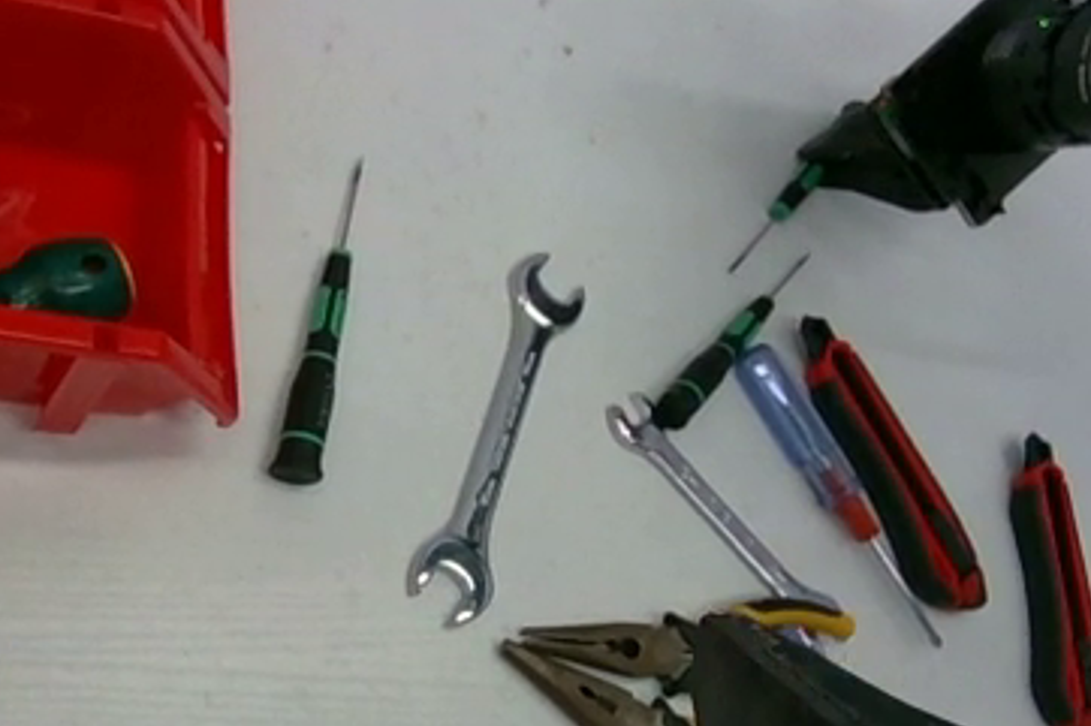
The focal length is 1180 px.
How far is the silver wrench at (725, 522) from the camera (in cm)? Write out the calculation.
True size: about 11.6 cm
Edge pixels: (619, 407), (795, 597)
Size in pixels = sqrt((795 - 619)^2 + (597 - 407)^2) = 259 px
Depth = focal length * true size / size in pixels = 1180 * 11.6 / 259 = 52.8 cm
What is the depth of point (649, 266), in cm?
53.4
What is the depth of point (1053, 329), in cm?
65.6
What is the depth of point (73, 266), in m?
0.376
